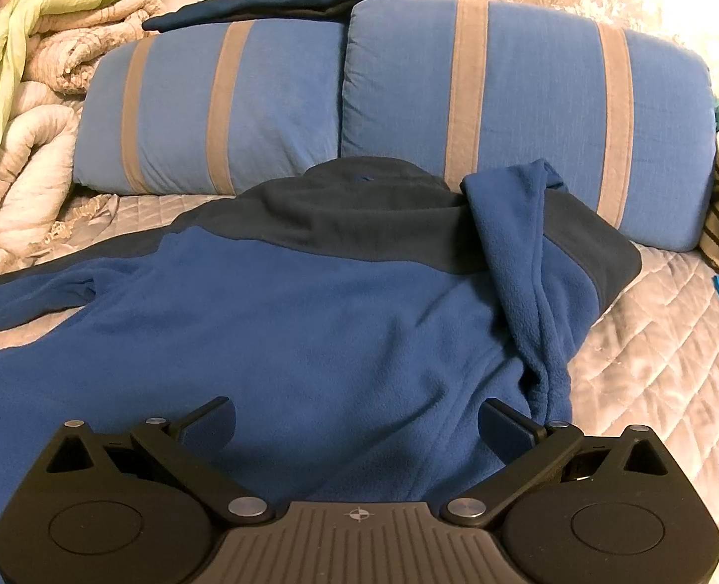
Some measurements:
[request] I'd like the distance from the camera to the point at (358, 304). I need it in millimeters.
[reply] 323 mm.
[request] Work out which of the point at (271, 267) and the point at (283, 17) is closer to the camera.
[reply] The point at (271, 267).
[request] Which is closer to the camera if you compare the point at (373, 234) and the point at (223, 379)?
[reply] The point at (223, 379).
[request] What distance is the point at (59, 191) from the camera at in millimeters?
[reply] 542 mm.
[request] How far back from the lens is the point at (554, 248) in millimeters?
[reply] 316 mm.
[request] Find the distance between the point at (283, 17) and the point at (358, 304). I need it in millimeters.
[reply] 506 mm.
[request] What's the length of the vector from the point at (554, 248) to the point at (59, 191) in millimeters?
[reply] 827 mm.
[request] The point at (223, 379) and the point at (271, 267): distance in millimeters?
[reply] 145 mm.
